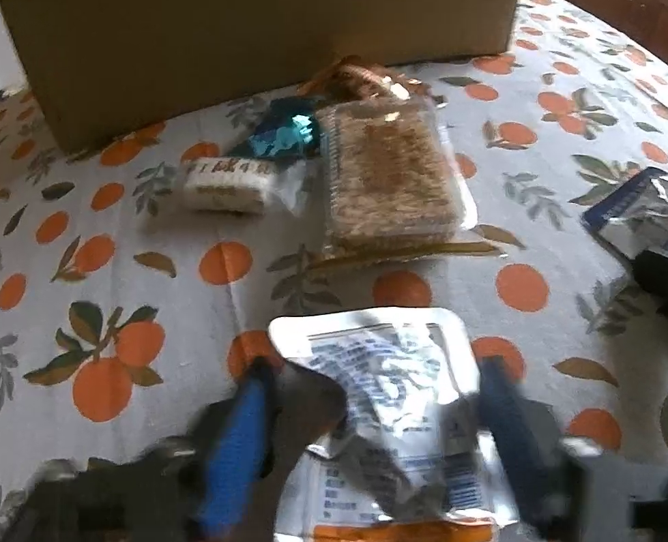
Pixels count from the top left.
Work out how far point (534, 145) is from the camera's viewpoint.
~0.188 m

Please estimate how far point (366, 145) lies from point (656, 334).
~0.136 m

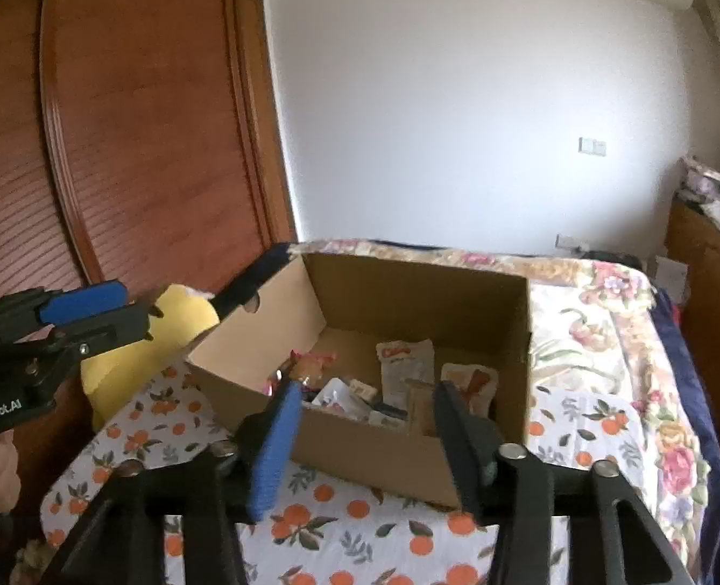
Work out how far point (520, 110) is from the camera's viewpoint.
~1.441 m

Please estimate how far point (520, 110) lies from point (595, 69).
~0.544 m

